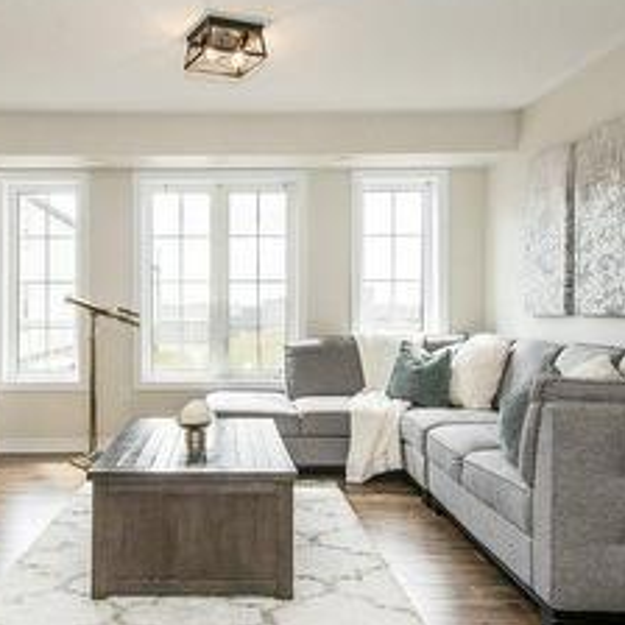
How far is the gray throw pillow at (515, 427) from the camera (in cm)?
294.3
